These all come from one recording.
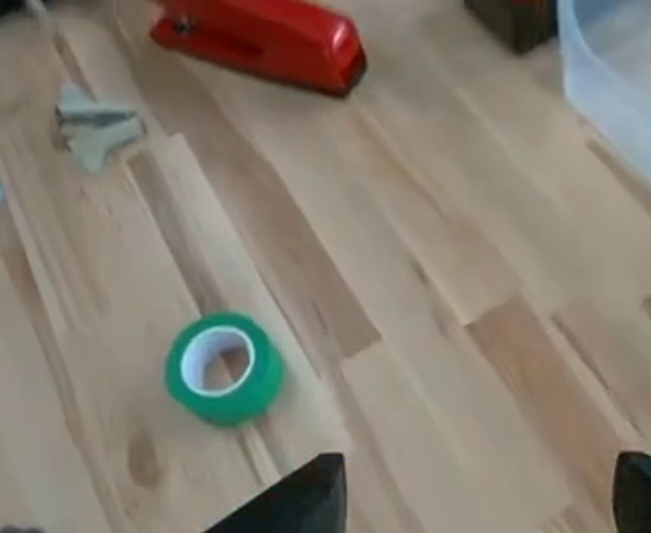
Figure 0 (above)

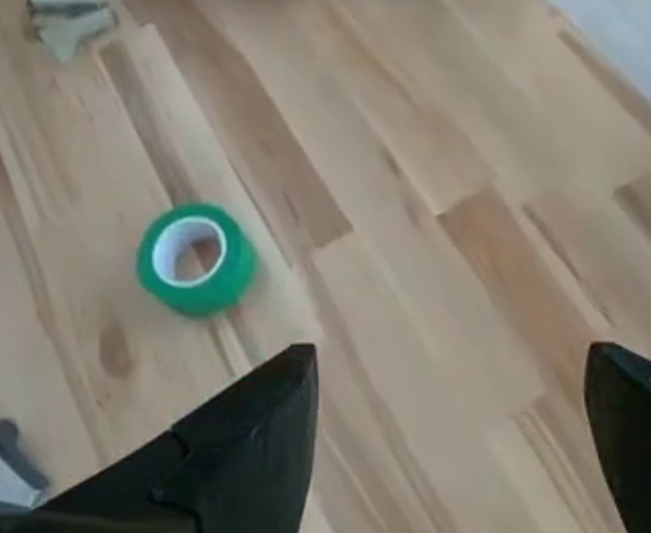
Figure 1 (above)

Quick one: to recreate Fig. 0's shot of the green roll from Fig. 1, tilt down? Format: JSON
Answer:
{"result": "no"}
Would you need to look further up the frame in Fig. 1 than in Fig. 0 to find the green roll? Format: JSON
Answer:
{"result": "yes"}
